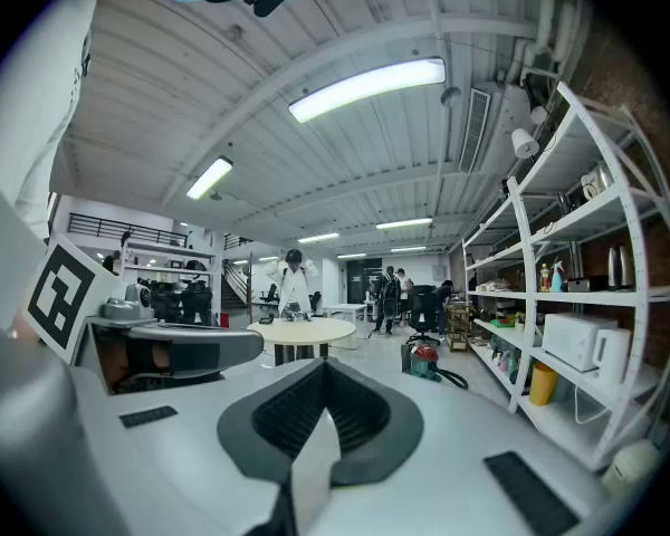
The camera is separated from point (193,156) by 1.5 meters.
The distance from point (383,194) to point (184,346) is 3.5 meters.
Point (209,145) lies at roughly 1.4 meters from the camera.
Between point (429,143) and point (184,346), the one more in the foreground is point (184,346).
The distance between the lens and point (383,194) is 3.1 meters.
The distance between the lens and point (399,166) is 2.3 meters.
